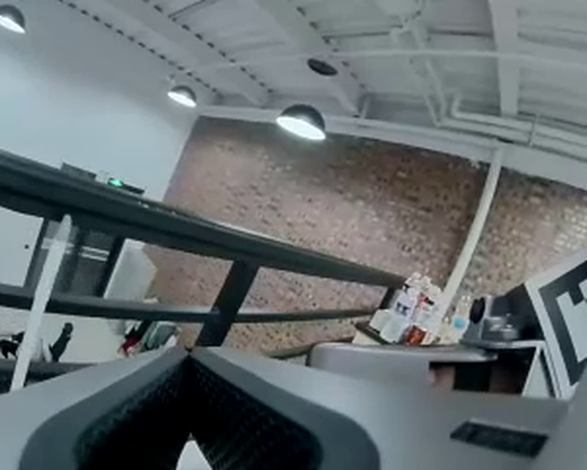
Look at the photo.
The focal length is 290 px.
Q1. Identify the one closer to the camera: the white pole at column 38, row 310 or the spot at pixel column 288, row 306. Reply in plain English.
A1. Of the two, the white pole at column 38, row 310 and the spot at pixel column 288, row 306, the one nearest the camera is the white pole at column 38, row 310.

